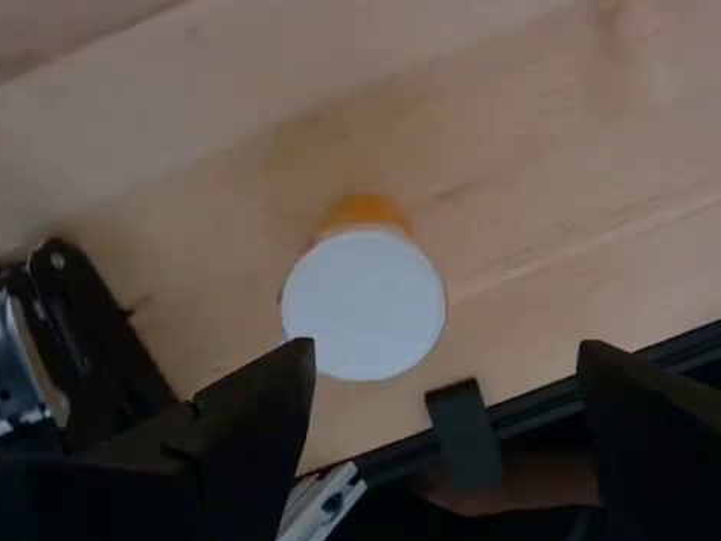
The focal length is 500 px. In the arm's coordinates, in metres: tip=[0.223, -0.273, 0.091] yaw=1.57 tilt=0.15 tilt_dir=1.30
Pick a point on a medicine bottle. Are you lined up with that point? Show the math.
Medicine bottle: pixel (363, 302)
Where the gripper would land: (432, 315)
Offset right in the picture ≈ -0.018 m
Offset up in the picture ≈ 0.005 m
Picture right, in the arm's axes = (cos(yaw), sin(yaw)) = (cos(1.57), sin(1.57)) = (0.001, 1.000)
Picture up, in the arm's axes = (-sin(yaw), cos(yaw)) = (-1.000, 0.001)
Move = offset right × picture right + offset up × picture up = -0.018 × (0.001, 1.000) + 0.005 × (-1.000, 0.001) = (-0.005, -0.018) m
Target = tip + move = (0.223, -0.273) + (-0.005, -0.018) = (0.218, -0.291) m
Length of the move = √((-0.005)² + (-0.018)²) = 0.019 m
Lined up (within 0.02 m)? 0.019 < 0.02, so yes
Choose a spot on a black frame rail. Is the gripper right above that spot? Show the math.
Black frame rail: pixel (709, 343)
Where the gripper would land: (432, 315)
Offset right in the picture ≈ 0.144 m
Offset up in the picture ≈ -0.055 m
Picture right, in the arm's axes = (cos(yaw), sin(yaw)) = (cos(1.57), sin(1.57)) = (0.001, 1.000)
Picture up, in the arm's axes = (-sin(yaw), cos(yaw)) = (-1.000, 0.001)
Move = offset right × picture right + offset up × picture up = 0.144 × (0.001, 1.000) + (-0.055) × (-1.000, 0.001) = (0.055, 0.144) m
Target = tip + move = (0.223, -0.273) + (0.055, 0.144) = (0.278, -0.129) m
Length of the move = √(0.055² + 0.144²) = 0.154 m
Lined up (within 0.02 m)? 0.154 ≥ 0.02, so no
